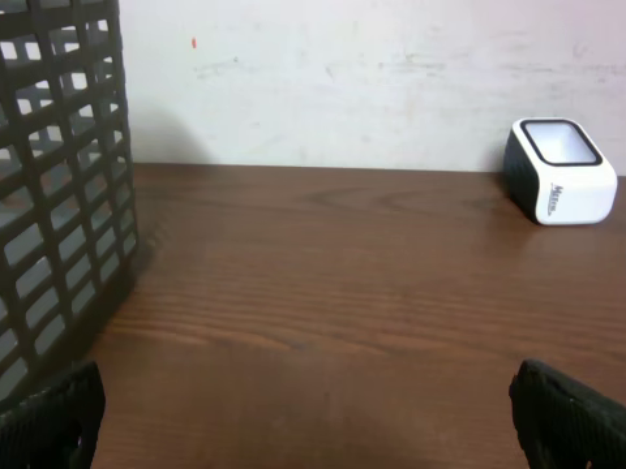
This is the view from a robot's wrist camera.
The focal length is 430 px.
Before grasping the grey lattice basket located at (9, 220), should you move the gripper right?
A: Yes
B: No
Answer: B
What's the approach-axis offset to the grey lattice basket located at (9, 220) from the fingertips?
A: 0.8 inches
B: 5.1 inches
C: 1.5 inches
D: 2.8 inches
Answer: B
